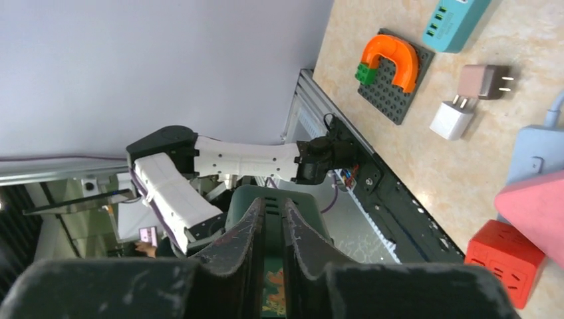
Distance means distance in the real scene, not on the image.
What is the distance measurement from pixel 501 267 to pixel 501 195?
7.4 cm

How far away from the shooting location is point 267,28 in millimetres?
696

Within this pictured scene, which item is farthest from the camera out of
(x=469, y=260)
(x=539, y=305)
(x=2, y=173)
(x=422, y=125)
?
(x=2, y=173)

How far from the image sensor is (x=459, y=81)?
1.236 feet

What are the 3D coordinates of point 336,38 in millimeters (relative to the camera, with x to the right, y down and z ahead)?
(123, -279, 652)

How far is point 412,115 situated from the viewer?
48.7cm

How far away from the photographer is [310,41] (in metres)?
0.762

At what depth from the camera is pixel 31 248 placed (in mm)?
3573

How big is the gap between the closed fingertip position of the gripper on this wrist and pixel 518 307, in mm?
305

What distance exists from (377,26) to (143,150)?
1.535 ft

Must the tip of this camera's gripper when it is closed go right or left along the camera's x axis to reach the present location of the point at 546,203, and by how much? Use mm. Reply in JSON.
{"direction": "right", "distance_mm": 255}

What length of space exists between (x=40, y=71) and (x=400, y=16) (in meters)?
0.706

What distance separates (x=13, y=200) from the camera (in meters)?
3.405

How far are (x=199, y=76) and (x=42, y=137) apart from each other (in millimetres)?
394

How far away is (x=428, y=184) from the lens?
0.470m

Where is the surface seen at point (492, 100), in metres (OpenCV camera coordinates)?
(0.260, -0.076, 0.352)

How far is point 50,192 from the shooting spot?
3.930 m

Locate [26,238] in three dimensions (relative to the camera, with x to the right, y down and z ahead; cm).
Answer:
(-315.7, 95.8, 351.5)

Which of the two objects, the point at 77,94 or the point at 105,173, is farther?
the point at 105,173

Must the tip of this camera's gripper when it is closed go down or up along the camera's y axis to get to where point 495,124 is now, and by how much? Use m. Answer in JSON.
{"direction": "up", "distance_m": 0.068}

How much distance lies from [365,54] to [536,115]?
286 millimetres

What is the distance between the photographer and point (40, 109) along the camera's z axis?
2.065ft

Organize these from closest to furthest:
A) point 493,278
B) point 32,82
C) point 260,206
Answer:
1. point 493,278
2. point 260,206
3. point 32,82

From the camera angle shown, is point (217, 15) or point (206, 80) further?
point (206, 80)

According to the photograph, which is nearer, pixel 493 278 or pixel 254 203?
pixel 493 278

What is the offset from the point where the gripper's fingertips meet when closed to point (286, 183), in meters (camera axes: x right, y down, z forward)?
(0.019, 0.049, 0.779)

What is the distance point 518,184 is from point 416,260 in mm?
252
